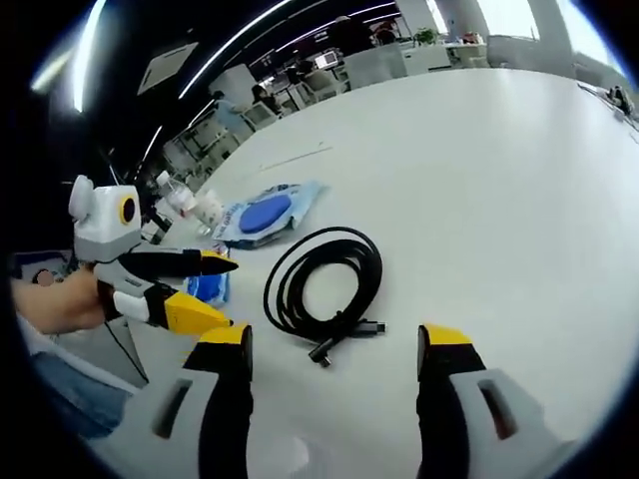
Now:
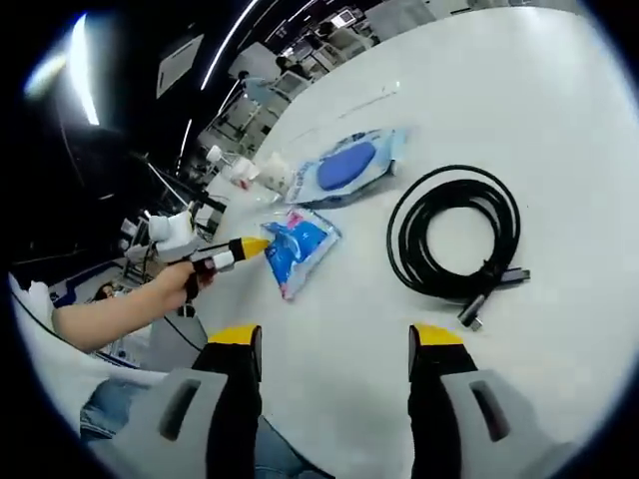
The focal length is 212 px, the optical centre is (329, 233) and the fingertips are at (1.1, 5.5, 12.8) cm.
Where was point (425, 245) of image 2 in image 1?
[301, 293]
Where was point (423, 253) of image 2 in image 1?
[297, 300]
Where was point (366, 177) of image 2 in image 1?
[273, 227]
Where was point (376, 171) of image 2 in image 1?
[281, 224]
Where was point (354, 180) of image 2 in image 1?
[267, 228]
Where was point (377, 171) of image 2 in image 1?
[281, 224]
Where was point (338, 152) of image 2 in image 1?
[263, 199]
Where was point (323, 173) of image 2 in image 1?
[245, 217]
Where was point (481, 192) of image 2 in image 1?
[356, 251]
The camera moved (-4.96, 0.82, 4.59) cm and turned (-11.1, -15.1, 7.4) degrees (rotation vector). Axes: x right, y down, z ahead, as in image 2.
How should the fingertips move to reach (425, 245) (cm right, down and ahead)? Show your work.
In image 1: (301, 293)
Lens distortion: too large to triangulate
Depth by eye ≈ 16.0 cm
Right of the camera ≈ 7.8 cm
Down from the camera ≈ 1.0 cm
From the fingertips = (right, down, depth) − fingertips = (7.8, 1.0, 16.0) − (1.1, 5.5, 12.8) = (6.7, -4.5, 3.2) cm
Between the fingers? no
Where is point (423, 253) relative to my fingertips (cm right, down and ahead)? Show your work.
In image 1: (297, 300)
Lens distortion: too large to triangulate
Depth by eye ≈ 15.6 cm
Right of the camera ≈ 7.5 cm
Down from the camera ≈ 1.6 cm
From the fingertips = (right, down, depth) − fingertips = (7.5, 1.6, 15.6) − (1.1, 5.5, 12.8) = (6.4, -3.9, 2.8) cm
Between the fingers? no
